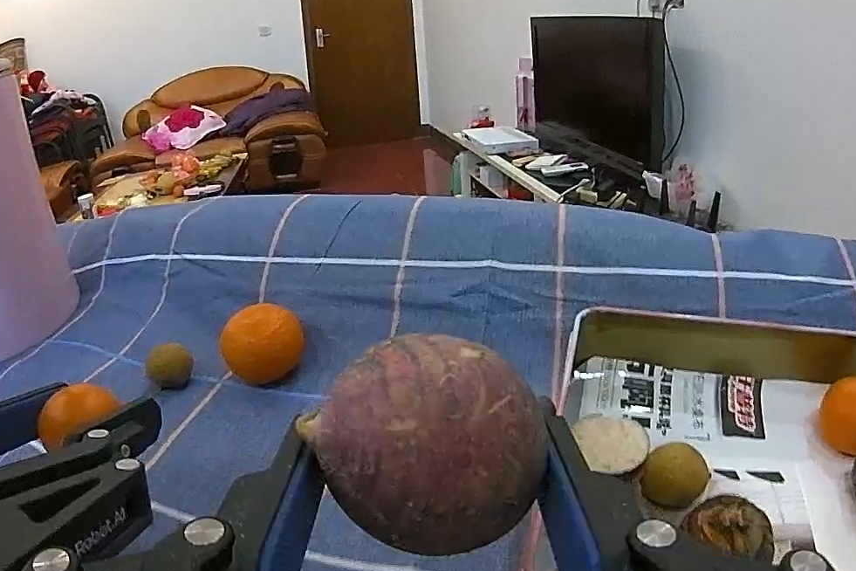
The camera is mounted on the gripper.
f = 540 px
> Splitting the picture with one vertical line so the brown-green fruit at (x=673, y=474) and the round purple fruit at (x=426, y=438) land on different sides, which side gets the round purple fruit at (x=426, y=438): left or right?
left
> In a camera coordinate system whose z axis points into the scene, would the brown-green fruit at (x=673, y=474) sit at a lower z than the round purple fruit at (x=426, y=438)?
no
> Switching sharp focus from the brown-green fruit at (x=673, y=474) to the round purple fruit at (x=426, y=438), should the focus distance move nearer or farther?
nearer
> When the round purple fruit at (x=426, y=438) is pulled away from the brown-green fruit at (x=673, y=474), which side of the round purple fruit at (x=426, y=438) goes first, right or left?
left
